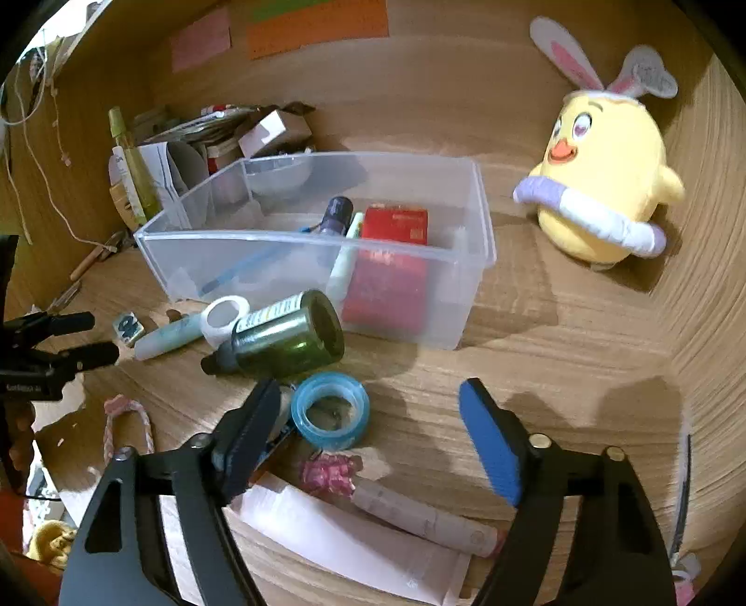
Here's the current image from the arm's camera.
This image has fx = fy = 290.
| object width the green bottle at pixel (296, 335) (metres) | 0.038 |
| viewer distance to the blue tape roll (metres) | 0.146 |
